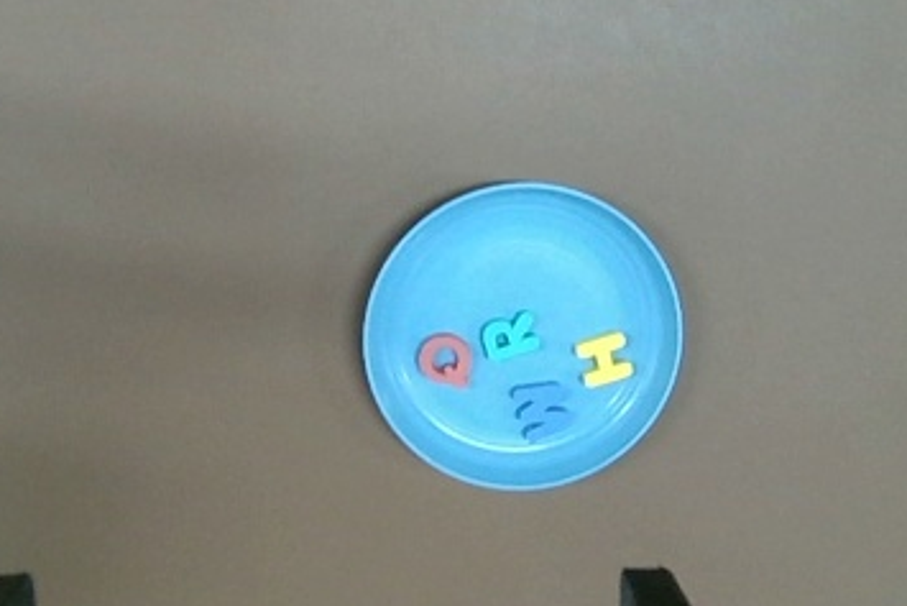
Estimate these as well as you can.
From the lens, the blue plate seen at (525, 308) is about 0.63 metres away.
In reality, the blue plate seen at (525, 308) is 0.20 metres wide.
